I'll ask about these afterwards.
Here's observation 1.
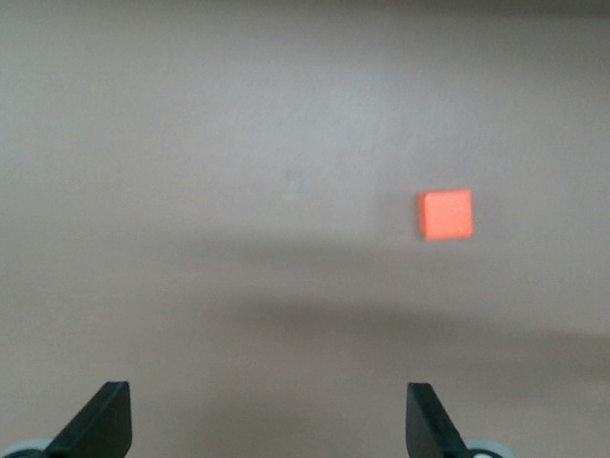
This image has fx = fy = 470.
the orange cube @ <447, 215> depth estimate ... 511 mm
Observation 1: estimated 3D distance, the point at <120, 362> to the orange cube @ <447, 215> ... 444 mm
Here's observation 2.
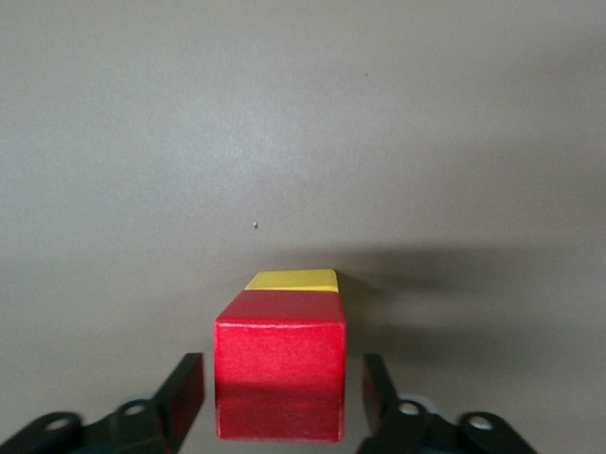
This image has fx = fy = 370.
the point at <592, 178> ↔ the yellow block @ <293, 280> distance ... 189 mm
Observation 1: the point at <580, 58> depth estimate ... 523 mm
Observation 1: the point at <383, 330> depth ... 580 mm
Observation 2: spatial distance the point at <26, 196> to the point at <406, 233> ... 241 mm
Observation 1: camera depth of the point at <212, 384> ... 601 mm
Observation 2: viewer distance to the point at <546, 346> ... 231 mm
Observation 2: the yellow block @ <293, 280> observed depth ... 204 mm
